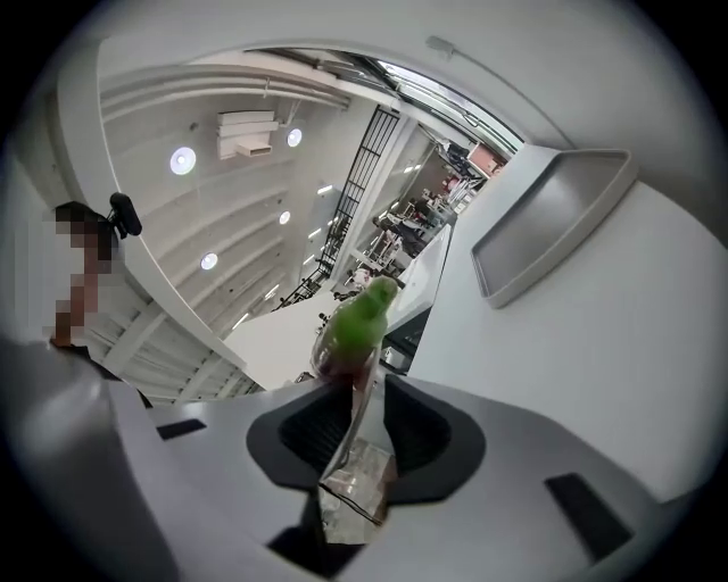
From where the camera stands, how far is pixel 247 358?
3.75 meters

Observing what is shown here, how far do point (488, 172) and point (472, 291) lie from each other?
3.58m

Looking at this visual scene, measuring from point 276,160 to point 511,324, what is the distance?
620.5 cm

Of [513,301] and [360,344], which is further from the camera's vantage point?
[513,301]

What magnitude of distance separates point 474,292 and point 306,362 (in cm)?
479.4

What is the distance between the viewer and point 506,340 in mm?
239

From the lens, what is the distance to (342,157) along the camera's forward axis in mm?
4825

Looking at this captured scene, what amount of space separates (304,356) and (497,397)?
4.96m

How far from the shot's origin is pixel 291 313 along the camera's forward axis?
542.3cm

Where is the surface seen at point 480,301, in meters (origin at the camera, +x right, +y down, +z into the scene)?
(0.271, 0.024, 0.366)

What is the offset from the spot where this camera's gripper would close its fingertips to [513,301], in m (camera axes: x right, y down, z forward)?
(0.286, -0.034, 0.162)

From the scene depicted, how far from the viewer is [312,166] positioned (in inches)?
192.57

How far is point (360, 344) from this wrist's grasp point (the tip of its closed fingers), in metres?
0.03

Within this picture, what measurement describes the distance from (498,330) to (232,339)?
18.166 ft

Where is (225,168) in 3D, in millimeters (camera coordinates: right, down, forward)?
(-3390, -2962, 2901)

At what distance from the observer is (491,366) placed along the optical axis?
0.773 feet

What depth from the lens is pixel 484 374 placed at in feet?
0.79

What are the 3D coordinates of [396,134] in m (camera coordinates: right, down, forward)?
(0.852, -4.524, 3.890)

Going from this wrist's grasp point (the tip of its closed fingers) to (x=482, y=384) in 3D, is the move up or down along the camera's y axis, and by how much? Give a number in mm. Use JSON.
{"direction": "down", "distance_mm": 99}

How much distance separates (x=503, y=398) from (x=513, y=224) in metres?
0.41

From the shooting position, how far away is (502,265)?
32.5 cm

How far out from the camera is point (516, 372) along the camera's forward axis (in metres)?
0.19
